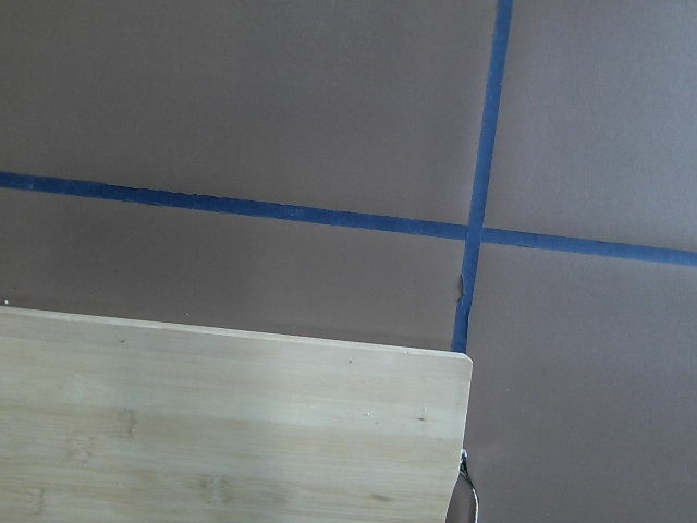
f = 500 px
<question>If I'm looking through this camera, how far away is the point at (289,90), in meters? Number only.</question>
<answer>0.328</answer>
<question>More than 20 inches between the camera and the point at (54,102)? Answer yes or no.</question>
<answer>no</answer>
